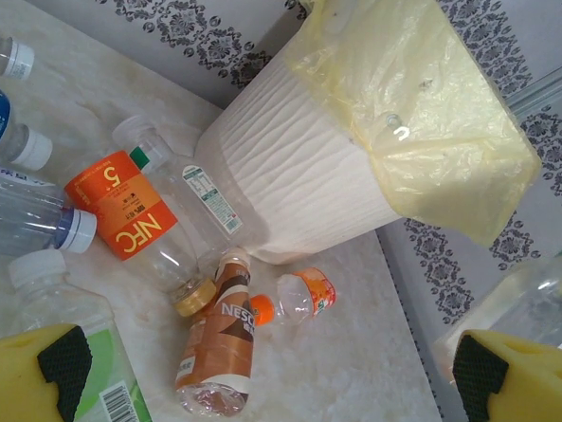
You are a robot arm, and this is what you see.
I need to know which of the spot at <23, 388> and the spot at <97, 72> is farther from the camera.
the spot at <97, 72>

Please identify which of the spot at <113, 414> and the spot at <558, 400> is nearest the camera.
the spot at <558, 400>

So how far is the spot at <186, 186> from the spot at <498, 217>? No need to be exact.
0.27 meters

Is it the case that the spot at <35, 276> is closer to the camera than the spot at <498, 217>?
yes

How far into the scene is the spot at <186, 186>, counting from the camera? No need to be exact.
0.35 meters

